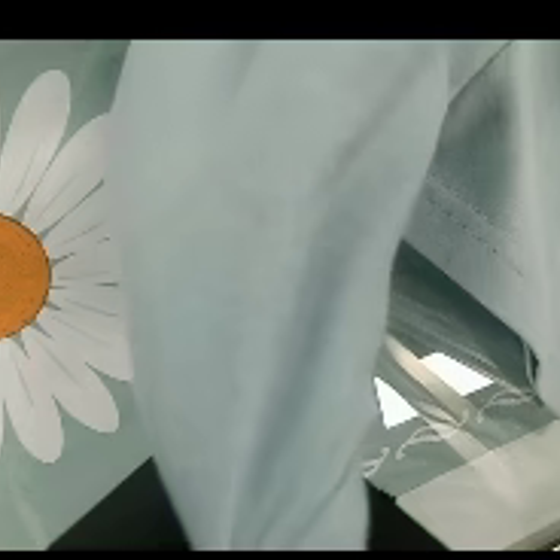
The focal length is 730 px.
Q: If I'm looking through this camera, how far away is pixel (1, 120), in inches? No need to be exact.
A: Roughly 8 in
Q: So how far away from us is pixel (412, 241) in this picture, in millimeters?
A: Roughly 258 mm
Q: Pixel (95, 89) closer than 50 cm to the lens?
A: Yes
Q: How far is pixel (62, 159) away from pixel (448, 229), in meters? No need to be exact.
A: Roughly 0.13 m
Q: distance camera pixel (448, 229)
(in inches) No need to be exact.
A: Roughly 10 in
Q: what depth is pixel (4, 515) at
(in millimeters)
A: Roughly 223 mm
